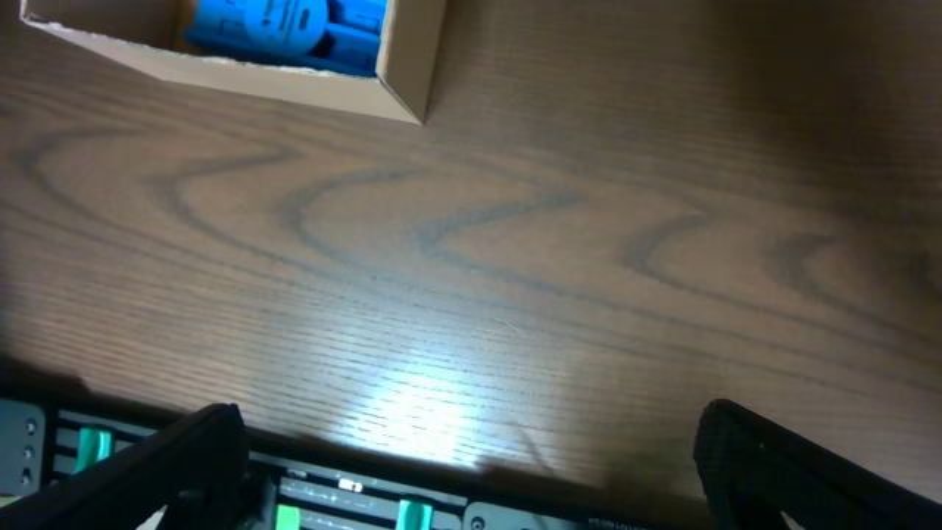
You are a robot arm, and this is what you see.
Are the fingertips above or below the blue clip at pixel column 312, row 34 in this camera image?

below

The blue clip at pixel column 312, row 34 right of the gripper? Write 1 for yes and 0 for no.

0

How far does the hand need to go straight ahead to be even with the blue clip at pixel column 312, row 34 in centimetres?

roughly 25 cm

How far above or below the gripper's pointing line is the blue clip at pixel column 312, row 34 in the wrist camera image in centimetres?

up 8 cm

